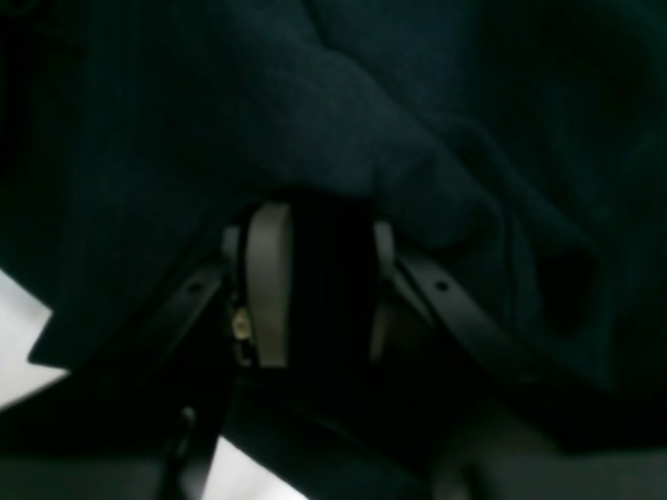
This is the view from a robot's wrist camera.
Euclidean distance the t-shirt at <360, 139> to the spot at <417, 189> ... 24 mm
the spot at <437, 165>–the spot at <603, 326> distance ... 80 mm
the t-shirt at <360, 139> camera depth ... 123 mm
